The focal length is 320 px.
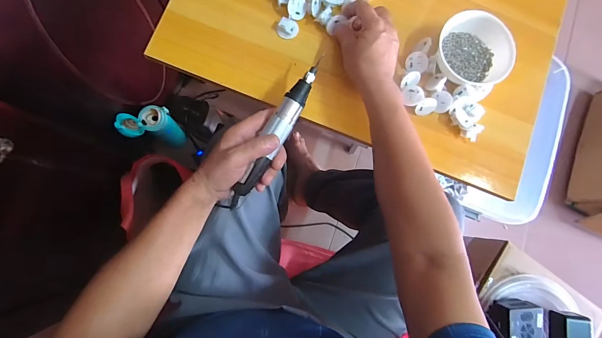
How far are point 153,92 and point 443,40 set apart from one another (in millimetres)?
665

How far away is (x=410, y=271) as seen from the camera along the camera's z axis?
0.348 metres

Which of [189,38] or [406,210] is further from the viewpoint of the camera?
[189,38]

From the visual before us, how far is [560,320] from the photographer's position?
0.588 meters

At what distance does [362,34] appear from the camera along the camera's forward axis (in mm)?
433

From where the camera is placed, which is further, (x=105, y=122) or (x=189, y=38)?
(x=105, y=122)

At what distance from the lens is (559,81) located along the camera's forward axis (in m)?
0.778

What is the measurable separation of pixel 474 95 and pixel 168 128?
0.672m

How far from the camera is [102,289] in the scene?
0.345 meters

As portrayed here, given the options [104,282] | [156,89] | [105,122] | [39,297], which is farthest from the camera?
[156,89]

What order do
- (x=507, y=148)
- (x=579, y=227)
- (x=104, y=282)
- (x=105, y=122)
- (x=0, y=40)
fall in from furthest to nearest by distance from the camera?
(x=579, y=227) → (x=105, y=122) → (x=507, y=148) → (x=0, y=40) → (x=104, y=282)

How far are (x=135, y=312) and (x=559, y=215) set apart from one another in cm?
113.8

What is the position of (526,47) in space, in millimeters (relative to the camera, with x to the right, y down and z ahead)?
(358, -193, 504)

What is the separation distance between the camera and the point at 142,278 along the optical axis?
36.6 centimetres

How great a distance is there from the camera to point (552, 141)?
2.474 feet

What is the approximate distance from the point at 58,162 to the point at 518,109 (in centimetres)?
76.2

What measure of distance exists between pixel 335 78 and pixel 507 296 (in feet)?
1.837

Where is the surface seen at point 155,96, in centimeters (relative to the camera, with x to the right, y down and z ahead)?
(-36.8, -18.3, 81.4)

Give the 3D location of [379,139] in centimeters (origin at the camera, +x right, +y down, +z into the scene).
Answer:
(10.0, -3.7, 40.6)

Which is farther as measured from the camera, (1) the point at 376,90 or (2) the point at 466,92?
(2) the point at 466,92

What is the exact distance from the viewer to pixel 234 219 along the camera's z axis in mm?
464

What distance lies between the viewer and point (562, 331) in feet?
1.904

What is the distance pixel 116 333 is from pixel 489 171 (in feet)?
1.757
